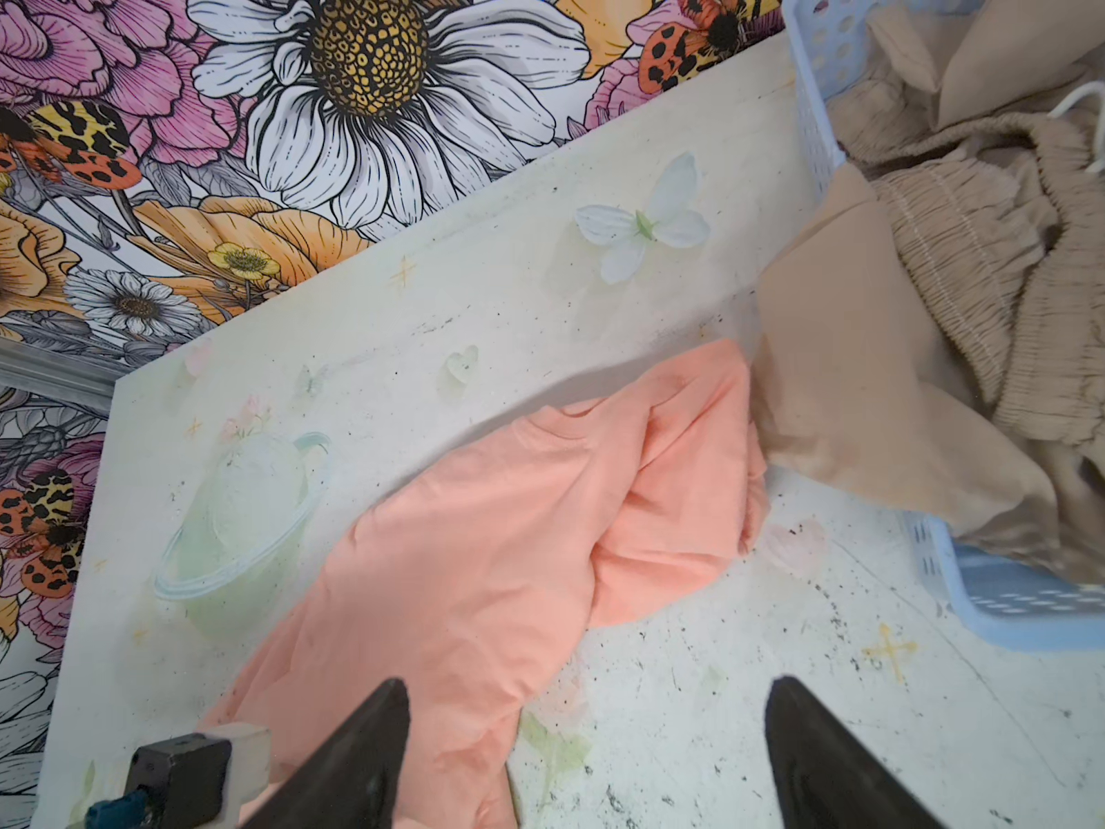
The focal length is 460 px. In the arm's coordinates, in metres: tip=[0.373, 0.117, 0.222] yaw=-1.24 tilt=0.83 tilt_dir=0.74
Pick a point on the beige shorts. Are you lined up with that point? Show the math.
Beige shorts: at (1014, 337)
Where the gripper would land, going straight down: (723, 620)
Offset right in the picture ≈ 0.152 m
Offset up in the picture ≈ 0.125 m
Picture right, in the arm's axes = (cos(yaw), sin(yaw)) = (cos(-1.24), sin(-1.24)) = (0.325, -0.946)
Picture up, in the arm's axes = (-sin(yaw), cos(yaw)) = (0.946, 0.325)
Move = offset right × picture right + offset up × picture up = 0.152 × (0.325, -0.946) + 0.125 × (0.946, 0.325) = (0.168, -0.103) m
New position = tip + move = (0.373, 0.117) + (0.168, -0.103) = (0.541, 0.014) m
Distance to move = √(0.168² + (-0.103)²) = 0.197 m
Lined up (within 0.02 m)? 0.197 ≥ 0.02, so no
